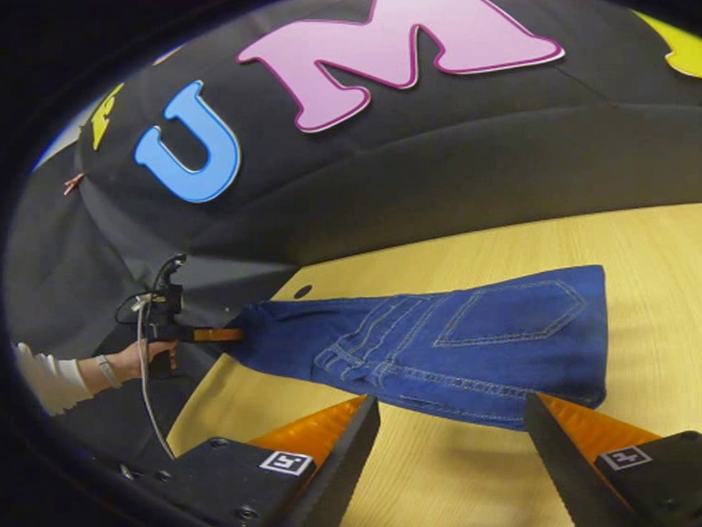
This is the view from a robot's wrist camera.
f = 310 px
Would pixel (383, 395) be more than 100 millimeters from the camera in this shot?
yes
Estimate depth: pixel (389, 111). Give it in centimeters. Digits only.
34.1
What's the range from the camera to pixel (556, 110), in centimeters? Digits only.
24.7
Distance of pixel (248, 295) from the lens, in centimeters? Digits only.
89.6
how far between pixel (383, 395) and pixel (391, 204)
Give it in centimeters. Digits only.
33.8
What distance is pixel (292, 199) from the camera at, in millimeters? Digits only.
547
